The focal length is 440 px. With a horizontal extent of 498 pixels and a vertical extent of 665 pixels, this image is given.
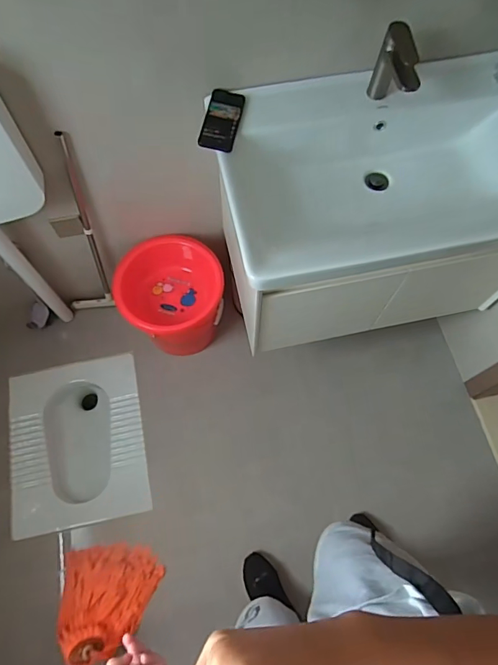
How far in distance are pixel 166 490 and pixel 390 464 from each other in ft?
2.826

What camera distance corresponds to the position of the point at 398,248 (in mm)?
1250

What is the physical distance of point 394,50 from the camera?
2.923 ft

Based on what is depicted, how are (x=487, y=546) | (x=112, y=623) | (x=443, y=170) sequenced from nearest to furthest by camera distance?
(x=443, y=170) < (x=112, y=623) < (x=487, y=546)

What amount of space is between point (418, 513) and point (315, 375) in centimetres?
65.1

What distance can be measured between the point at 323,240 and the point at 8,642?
1.676m

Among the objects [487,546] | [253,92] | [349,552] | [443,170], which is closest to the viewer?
[349,552]

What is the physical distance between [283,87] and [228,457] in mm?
1135

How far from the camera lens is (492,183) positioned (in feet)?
3.533

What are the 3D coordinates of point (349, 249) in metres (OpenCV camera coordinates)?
(0.293, -0.243, 1.296)

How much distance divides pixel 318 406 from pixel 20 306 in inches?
46.03

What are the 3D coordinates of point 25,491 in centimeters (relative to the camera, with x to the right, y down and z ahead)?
(-75.4, 53.8, 149.5)

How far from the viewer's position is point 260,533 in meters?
1.485

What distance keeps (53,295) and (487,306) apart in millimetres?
1464

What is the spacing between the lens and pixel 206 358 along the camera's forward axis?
1.599 meters

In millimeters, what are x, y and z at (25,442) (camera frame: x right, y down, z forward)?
(-792, 390, 1567)

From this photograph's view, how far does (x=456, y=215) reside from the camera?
1.147 metres

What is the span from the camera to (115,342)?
1770 millimetres

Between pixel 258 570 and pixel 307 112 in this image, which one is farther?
pixel 258 570

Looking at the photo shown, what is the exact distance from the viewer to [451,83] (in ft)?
3.483

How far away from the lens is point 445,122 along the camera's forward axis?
3.595 feet

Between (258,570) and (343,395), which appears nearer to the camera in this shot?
(258,570)
